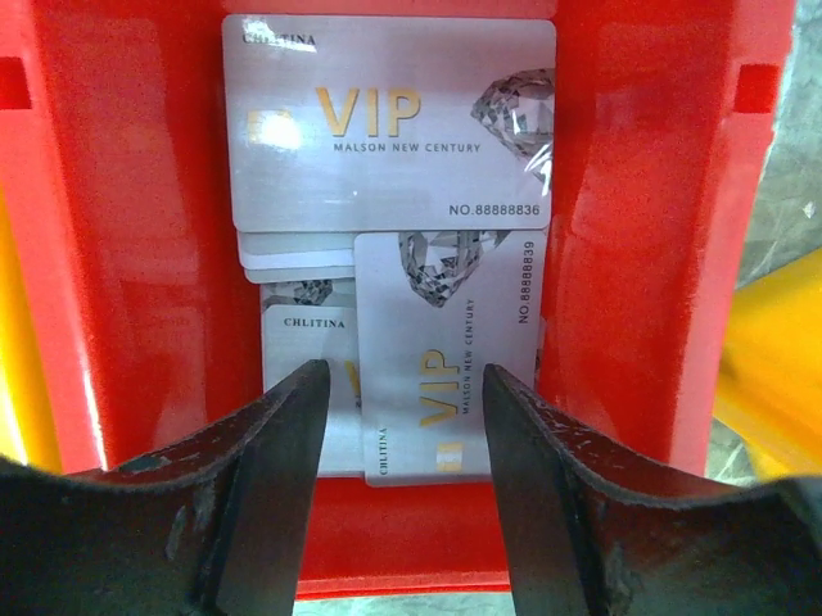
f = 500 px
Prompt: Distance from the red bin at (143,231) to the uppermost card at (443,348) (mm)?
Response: Around 86 millimeters

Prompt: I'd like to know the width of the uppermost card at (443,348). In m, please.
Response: Around 0.054 meters

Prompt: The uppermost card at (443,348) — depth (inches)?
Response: Around 6.0 inches

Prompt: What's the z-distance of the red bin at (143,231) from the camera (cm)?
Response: Around 10.1 centimeters

